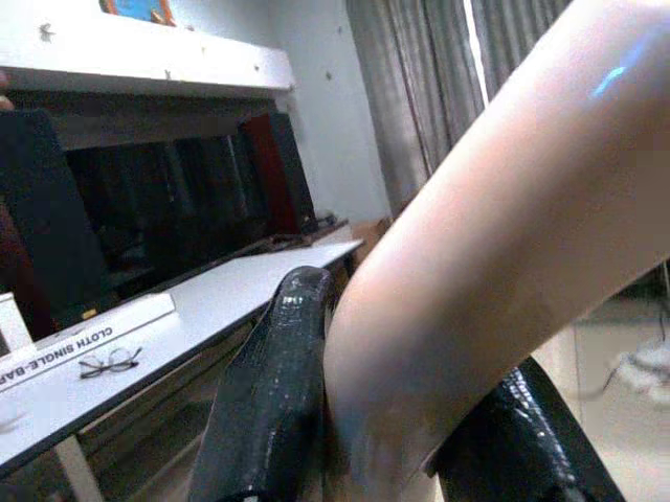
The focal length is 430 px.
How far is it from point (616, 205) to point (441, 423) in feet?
0.119

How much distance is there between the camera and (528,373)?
0.062 meters

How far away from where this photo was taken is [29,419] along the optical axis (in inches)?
27.88

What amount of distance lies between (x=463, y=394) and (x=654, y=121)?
4.0cm

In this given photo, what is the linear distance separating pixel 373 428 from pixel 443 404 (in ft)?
0.034

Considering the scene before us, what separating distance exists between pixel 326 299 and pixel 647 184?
0.052 metres

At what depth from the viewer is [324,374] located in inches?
2.43

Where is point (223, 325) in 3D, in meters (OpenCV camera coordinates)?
(-0.239, 0.170, 0.909)

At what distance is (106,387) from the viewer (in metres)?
0.759

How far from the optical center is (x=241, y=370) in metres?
0.062

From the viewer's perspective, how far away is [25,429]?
67.3 cm

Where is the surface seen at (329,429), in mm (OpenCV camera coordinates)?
(-1, 27, 62)

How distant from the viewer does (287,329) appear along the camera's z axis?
66 mm

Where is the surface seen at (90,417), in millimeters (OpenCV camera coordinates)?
(-396, 278, 683)

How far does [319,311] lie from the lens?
0.073m

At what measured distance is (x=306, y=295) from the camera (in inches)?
2.99
